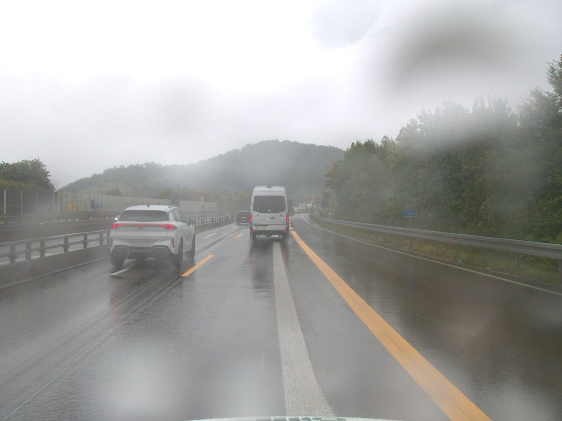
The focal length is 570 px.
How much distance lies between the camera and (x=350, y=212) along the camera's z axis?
210 ft

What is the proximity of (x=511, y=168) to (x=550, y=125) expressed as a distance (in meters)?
3.57

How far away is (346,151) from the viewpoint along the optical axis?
238 ft

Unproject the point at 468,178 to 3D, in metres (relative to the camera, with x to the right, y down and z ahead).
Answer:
(8.71, -1.43, 26.50)

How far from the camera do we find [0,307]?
9.96 meters

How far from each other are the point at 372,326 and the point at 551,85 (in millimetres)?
16144

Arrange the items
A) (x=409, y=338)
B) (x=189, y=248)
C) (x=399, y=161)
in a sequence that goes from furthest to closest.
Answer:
(x=399, y=161), (x=189, y=248), (x=409, y=338)

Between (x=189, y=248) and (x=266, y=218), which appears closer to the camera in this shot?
(x=189, y=248)

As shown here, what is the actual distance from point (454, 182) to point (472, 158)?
2420mm

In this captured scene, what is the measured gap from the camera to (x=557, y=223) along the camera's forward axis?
19.3 metres

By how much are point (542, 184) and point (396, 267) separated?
652 cm

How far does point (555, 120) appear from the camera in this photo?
19929mm

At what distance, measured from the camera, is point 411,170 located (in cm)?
3687

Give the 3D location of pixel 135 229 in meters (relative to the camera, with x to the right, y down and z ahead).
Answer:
(-3.57, 0.44, 13.80)

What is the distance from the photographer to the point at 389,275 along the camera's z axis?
23918 mm

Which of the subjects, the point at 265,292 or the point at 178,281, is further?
the point at 265,292

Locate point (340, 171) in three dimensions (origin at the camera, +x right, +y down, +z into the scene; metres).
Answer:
(7.86, -4.93, 75.12)

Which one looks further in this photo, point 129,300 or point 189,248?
point 189,248

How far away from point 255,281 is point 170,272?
1355cm

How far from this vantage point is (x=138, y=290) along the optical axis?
44.9ft

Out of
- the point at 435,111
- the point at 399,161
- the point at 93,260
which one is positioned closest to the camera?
the point at 93,260

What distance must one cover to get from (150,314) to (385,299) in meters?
12.5

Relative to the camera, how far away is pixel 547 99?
66.2ft
